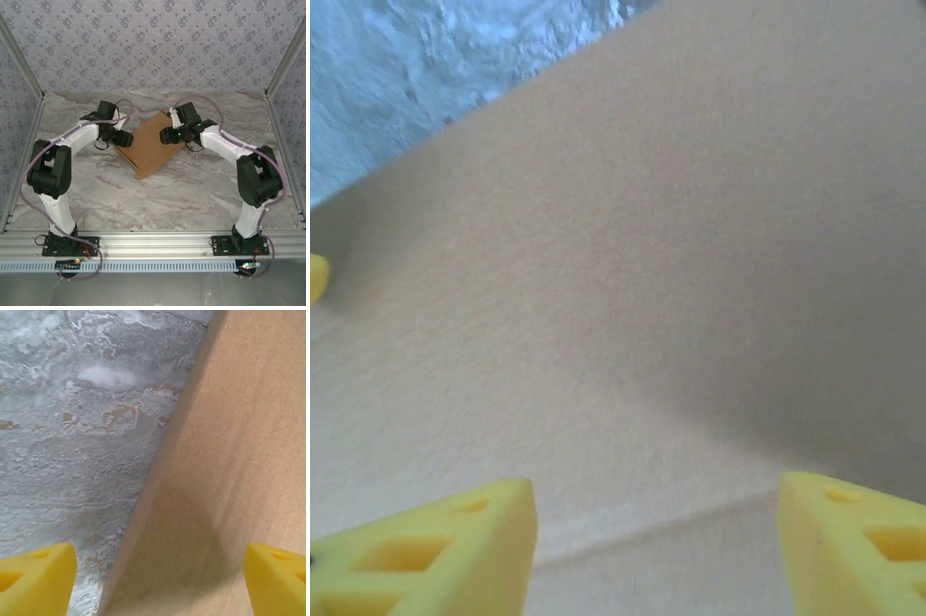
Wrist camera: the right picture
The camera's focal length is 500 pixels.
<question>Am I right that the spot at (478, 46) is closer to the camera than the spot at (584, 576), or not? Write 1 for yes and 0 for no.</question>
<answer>0</answer>
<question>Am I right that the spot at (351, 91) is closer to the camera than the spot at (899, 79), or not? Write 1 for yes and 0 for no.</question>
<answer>0</answer>
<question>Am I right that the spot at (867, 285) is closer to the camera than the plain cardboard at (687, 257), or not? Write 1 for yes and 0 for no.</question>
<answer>1</answer>
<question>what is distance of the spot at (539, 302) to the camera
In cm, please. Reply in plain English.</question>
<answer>Looks like 16.8 centimeters.</answer>
